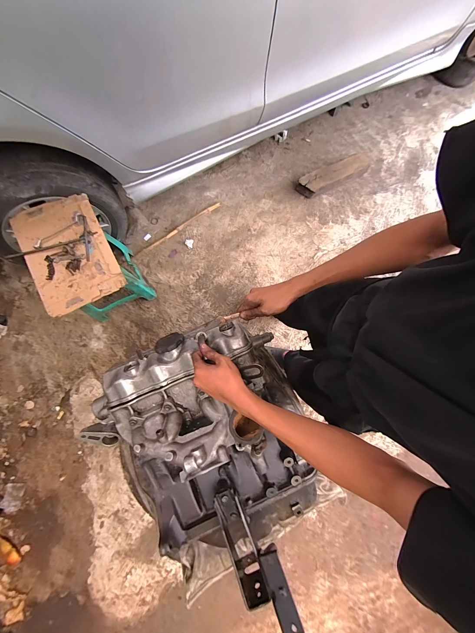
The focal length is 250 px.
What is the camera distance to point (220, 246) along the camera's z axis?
4.610 feet

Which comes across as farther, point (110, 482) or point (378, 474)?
point (110, 482)

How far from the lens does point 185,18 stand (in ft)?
2.379

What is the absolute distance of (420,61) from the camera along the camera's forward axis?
1.157 metres

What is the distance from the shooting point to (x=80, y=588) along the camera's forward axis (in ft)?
3.479

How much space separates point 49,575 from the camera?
1.075 m

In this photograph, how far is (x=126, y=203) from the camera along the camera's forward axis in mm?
1320

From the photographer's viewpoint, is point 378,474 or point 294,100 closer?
point 378,474

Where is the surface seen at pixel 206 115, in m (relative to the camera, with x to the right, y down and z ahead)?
(-0.117, -0.755, 0.921)

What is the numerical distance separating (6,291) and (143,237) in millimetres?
749

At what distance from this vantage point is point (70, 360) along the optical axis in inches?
49.80

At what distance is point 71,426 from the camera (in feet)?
3.940

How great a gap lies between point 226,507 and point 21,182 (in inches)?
45.12

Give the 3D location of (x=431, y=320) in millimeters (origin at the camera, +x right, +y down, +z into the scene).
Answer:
(208, 4, 263)

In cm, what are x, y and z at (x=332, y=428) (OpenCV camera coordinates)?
(14.7, 17.4, 38.0)

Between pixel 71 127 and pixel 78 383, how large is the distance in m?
1.084

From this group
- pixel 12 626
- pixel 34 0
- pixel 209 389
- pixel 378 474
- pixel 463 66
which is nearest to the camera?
pixel 378 474

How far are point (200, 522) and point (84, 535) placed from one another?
3.332 ft

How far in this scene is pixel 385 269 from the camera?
0.404m

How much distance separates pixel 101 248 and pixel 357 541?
5.470 feet

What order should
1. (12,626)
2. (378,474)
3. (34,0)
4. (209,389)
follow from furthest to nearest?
(12,626), (34,0), (209,389), (378,474)

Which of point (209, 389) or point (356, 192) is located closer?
point (209, 389)

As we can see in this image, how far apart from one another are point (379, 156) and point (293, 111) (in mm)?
790
